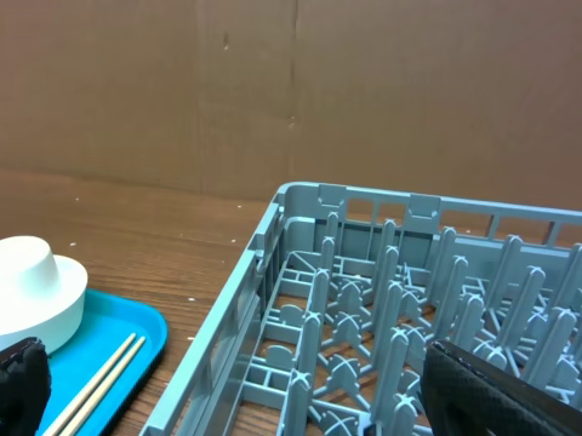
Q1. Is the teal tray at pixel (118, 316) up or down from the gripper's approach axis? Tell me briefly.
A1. Move down.

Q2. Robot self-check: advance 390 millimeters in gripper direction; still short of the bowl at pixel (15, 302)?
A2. no

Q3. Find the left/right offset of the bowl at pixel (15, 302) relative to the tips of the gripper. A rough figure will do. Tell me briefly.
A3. Just about 180 millimeters left.

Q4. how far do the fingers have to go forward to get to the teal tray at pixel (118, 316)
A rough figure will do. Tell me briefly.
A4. Approx. 238 millimeters.

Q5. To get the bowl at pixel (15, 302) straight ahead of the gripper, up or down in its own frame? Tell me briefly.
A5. Move the gripper down.

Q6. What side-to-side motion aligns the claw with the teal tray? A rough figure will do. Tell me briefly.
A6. Just about 116 millimeters left.

